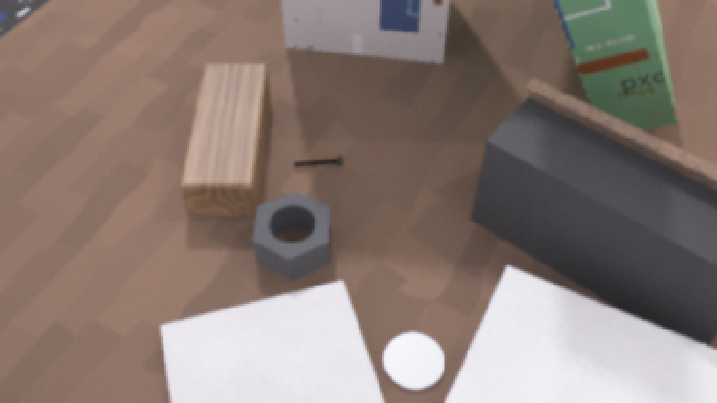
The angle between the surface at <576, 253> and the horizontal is 90°.
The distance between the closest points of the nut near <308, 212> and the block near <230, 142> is 0.7 cm.
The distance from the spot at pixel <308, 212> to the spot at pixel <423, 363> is 8.2 cm.
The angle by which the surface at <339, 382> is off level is 0°.
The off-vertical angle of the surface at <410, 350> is 90°.
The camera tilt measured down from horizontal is 51°.
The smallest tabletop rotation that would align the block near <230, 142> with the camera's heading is 1°.
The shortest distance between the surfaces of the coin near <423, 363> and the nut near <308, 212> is 4.6 cm.
